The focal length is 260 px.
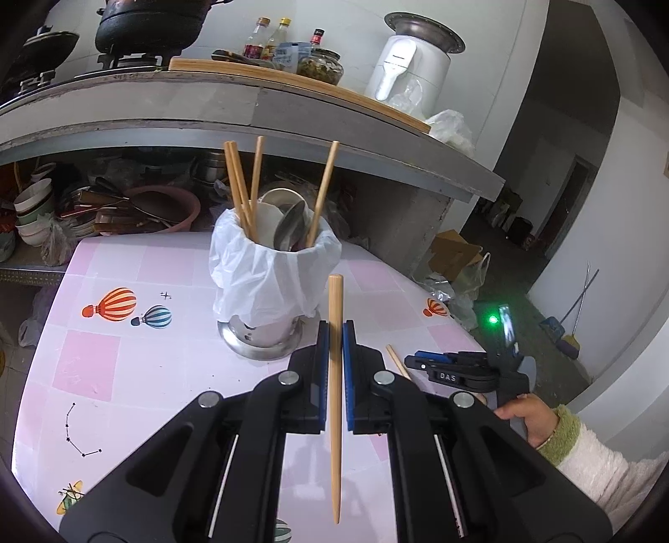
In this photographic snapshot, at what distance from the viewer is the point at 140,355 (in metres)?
0.232

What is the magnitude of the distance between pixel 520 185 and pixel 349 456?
193.94 inches

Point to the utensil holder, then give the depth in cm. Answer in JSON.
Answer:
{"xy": [272, 272], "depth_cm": 21.8}

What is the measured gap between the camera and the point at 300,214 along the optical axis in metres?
0.264

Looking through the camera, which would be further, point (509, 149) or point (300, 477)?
point (509, 149)

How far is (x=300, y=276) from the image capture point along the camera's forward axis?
237 millimetres

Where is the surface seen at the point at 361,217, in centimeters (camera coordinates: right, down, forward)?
(7.3, -14.1, 73.9)

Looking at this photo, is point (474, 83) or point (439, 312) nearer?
point (439, 312)

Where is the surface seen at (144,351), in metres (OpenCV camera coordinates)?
(-0.237, 0.106, 0.238)

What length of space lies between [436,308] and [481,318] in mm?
288

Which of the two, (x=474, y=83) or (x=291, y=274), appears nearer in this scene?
(x=291, y=274)

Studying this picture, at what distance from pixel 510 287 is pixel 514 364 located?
2.441 meters

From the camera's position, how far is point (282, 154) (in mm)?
381

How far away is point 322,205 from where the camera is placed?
263mm

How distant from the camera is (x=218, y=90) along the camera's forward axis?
9.60 inches

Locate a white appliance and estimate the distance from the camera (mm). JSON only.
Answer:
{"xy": [410, 63], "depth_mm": 525}

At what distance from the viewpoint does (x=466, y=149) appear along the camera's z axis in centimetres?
58.8

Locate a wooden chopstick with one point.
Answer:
(335, 397)

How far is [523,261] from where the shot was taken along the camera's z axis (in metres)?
3.018

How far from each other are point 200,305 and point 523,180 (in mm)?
4971
